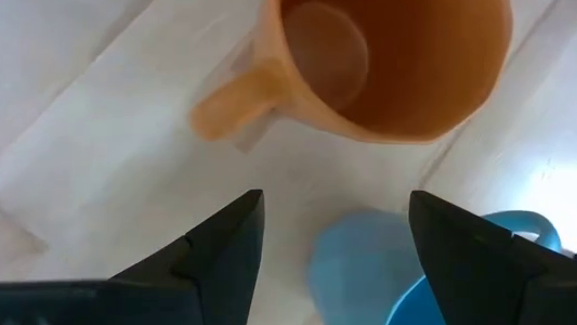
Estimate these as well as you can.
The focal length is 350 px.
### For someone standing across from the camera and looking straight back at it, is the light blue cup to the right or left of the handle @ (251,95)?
left

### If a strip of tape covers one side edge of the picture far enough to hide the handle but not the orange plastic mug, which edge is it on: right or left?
left

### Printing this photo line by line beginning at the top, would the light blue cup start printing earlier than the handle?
no

